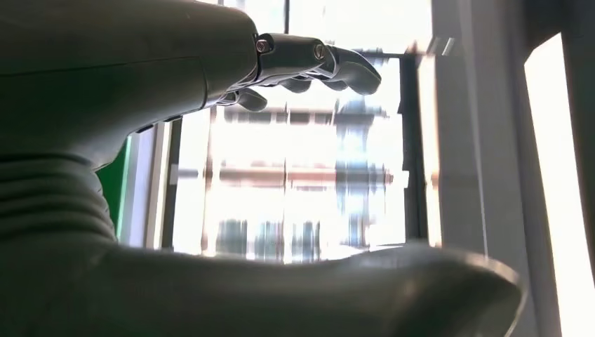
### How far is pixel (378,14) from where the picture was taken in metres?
around 3.07 meters

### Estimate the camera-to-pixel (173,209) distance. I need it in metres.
around 2.75 meters

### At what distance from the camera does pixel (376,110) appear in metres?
around 2.94 meters

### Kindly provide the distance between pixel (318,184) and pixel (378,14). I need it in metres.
around 1.85 meters

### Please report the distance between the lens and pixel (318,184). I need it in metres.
around 2.80 meters

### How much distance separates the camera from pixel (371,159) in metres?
around 2.84 meters

